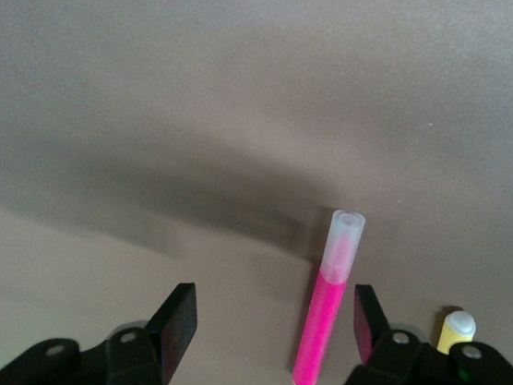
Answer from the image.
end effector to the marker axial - 1 in
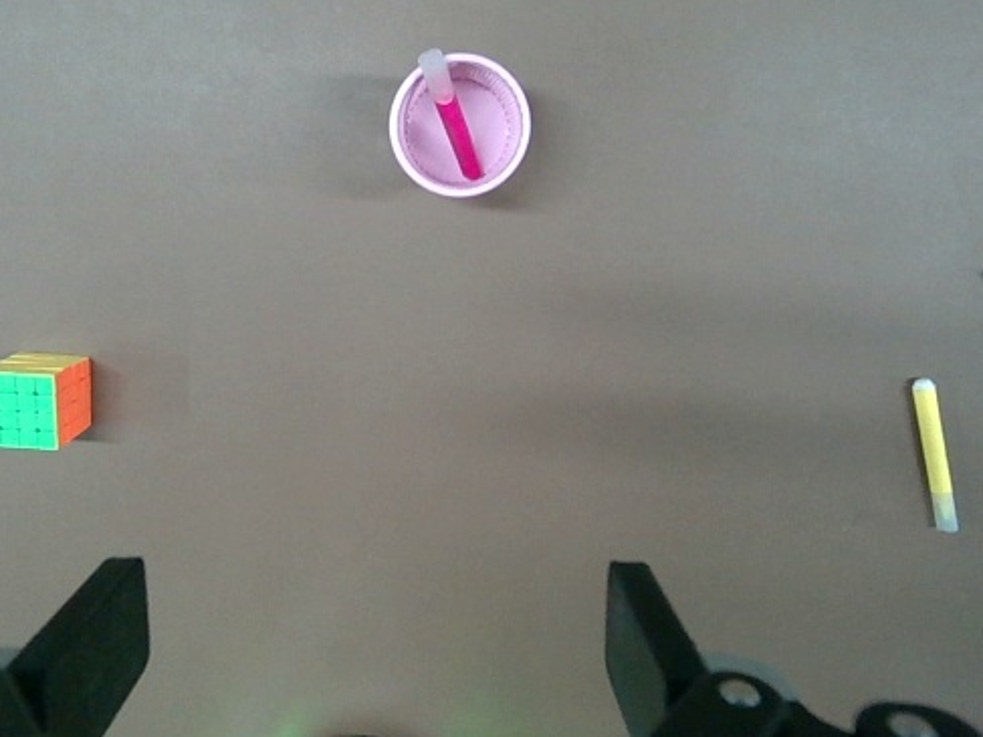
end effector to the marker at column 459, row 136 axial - 15 in
